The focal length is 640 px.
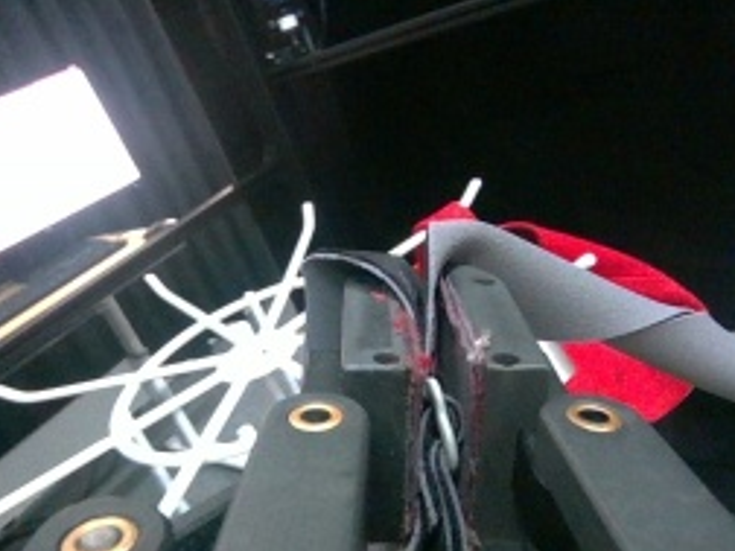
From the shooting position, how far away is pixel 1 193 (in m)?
1.582

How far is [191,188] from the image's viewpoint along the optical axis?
8.647 ft

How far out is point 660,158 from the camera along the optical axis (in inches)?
50.83

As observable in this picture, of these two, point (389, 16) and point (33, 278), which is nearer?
point (389, 16)

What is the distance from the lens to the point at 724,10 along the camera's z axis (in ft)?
3.704

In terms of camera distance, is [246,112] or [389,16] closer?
[389,16]

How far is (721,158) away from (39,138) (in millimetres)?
1597

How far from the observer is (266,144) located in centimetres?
162.9

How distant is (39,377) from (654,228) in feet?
6.181

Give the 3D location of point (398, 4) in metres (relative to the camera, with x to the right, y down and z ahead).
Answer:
(0.068, -0.606, 1.439)

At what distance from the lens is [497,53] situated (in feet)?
4.413

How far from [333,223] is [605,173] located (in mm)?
677

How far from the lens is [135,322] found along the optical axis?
94.15 inches

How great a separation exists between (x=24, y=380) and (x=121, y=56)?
124.6 centimetres

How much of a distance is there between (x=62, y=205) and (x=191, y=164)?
3.286ft

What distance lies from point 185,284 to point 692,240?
6.236 feet

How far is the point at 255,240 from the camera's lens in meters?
2.793

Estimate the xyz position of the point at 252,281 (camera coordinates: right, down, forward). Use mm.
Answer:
(-522, 28, 2863)

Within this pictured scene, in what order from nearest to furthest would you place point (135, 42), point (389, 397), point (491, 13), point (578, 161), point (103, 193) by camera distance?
point (389, 397) → point (491, 13) → point (578, 161) → point (103, 193) → point (135, 42)

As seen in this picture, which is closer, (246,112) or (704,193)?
(704,193)

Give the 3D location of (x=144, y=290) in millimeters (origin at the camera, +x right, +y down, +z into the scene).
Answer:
(-860, 58, 2425)

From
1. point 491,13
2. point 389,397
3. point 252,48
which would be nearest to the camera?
point 389,397

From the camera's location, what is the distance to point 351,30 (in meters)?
1.519
